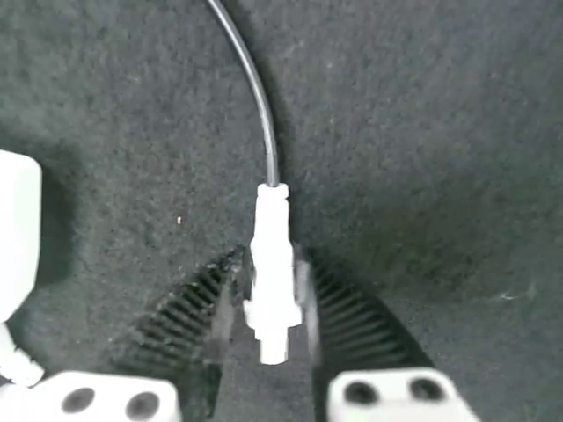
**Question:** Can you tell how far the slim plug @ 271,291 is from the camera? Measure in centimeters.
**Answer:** 11.5cm

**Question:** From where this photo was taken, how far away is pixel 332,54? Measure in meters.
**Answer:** 0.099m

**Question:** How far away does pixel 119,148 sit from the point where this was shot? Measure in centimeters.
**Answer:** 11.1cm

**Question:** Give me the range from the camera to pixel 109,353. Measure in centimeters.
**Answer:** 8.6cm

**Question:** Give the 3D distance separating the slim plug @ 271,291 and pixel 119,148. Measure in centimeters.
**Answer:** 5.9cm

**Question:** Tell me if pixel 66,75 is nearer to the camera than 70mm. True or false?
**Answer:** false

